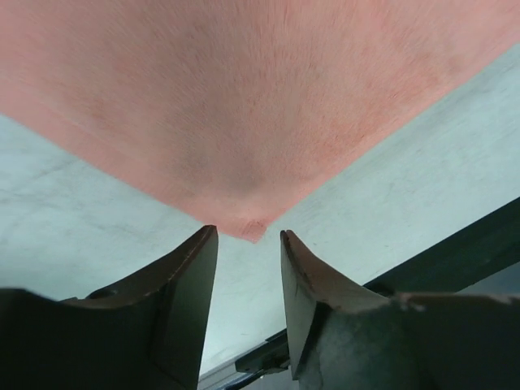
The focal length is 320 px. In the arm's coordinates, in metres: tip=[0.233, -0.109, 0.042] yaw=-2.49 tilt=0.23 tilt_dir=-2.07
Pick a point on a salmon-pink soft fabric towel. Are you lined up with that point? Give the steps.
Salmon-pink soft fabric towel: pixel (223, 106)
Where the gripper would land: (237, 188)
Gap right in the image ≈ -0.004 m
Gap up in the image ≈ 0.049 m
Image right, in the arm's axes = (cos(yaw), sin(yaw)) = (cos(-2.49), sin(-2.49)) = (-0.795, -0.606)
Image up, in the arm's axes = (-sin(yaw), cos(yaw)) = (0.606, -0.795)
Move = gap right × image right + gap up × image up = -0.004 × (-0.795, -0.606) + 0.049 × (0.606, -0.795) = (0.033, -0.037) m
Goal = tip + move = (0.233, -0.109) + (0.033, -0.037) = (0.266, -0.146) m
Length of the move = √(0.033² + (-0.037)²) = 0.050 m
Lined up (within 0.02 m)? 0.050 ≥ 0.02, so no
